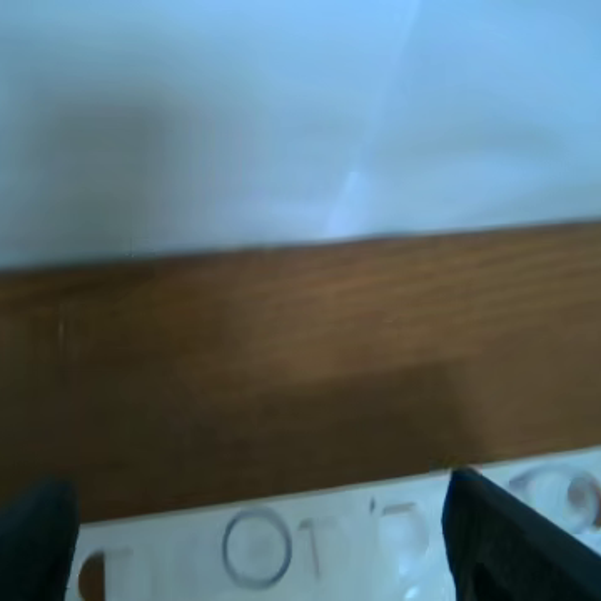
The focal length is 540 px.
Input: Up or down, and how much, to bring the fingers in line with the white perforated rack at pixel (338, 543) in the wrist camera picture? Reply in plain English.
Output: Approximately 6.0 centimeters down.
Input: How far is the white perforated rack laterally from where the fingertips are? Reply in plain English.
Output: I'd say 2.1 centimeters right.
